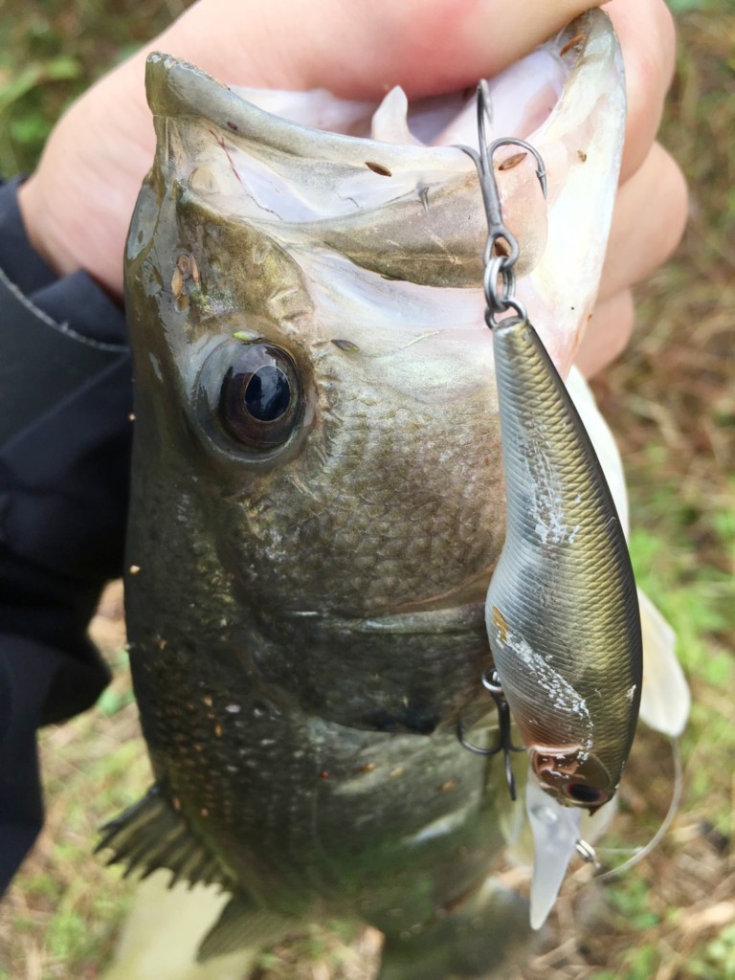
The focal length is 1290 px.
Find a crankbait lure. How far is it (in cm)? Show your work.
Position in the image: (557, 566)
Edges: (486, 89), (545, 912)
Size in pixels = √((545 - 486)² + (912 - 89)²) = 825 px
Actual size ≈ 10.3 cm
Depth = focal length × actual size / size in pixels = 1290 × 10.3 / 825 = 16.1 cm
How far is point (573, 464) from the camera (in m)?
0.15
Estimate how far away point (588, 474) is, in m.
0.15
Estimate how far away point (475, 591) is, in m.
0.18
